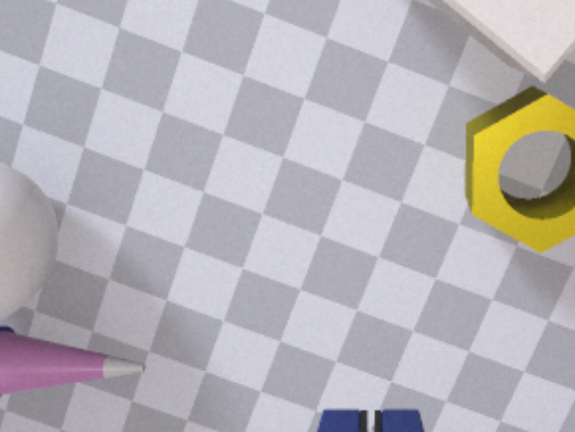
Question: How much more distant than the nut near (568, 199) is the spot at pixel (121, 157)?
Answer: 26 millimeters

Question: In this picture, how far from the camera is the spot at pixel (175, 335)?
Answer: 188 millimeters

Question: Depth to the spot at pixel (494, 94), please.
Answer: 155 millimeters

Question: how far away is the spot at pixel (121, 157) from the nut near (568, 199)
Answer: 111 millimeters

